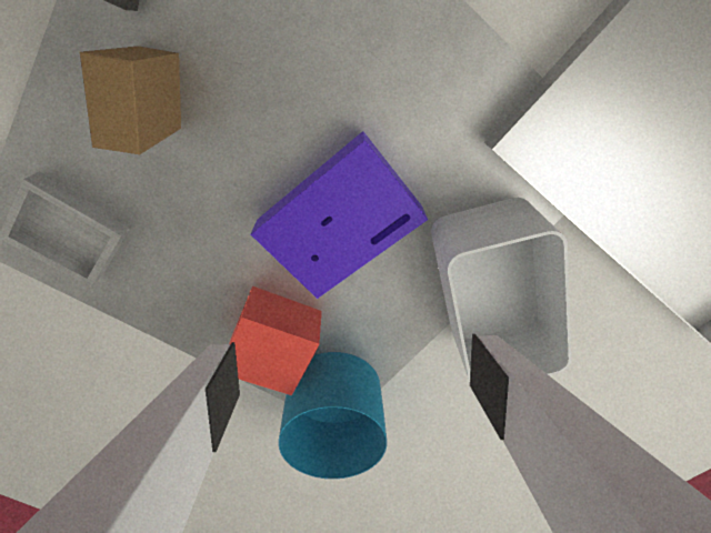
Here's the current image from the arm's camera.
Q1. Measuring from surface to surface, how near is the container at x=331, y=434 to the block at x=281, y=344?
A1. 5 millimeters.

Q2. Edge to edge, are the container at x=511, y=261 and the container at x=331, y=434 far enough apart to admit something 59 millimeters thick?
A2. Yes.

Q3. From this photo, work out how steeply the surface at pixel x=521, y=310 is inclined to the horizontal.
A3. 0 deg.

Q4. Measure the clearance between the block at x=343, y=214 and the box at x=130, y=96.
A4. 98 millimeters.

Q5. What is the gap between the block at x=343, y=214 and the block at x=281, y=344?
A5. 33 millimeters.

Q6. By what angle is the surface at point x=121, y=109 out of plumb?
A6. 90 deg.

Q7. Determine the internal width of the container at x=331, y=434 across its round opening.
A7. 109 millimeters.

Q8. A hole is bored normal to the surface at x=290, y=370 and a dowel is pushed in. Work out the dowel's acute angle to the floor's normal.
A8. 0 deg.

